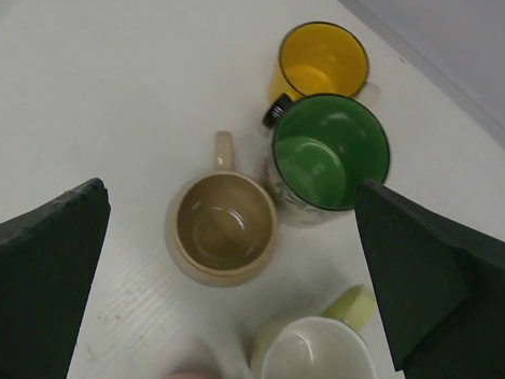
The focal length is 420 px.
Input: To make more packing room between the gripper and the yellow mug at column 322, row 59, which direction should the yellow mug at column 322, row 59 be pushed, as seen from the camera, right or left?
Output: right
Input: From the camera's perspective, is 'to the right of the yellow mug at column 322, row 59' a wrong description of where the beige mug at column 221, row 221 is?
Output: yes
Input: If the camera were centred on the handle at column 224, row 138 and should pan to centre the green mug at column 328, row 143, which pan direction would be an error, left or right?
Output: left
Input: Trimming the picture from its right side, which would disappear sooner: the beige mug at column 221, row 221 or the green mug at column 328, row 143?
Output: the green mug
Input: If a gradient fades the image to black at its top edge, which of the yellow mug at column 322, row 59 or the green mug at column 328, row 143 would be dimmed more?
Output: the yellow mug
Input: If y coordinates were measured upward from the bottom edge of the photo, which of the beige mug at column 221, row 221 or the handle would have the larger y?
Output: the handle
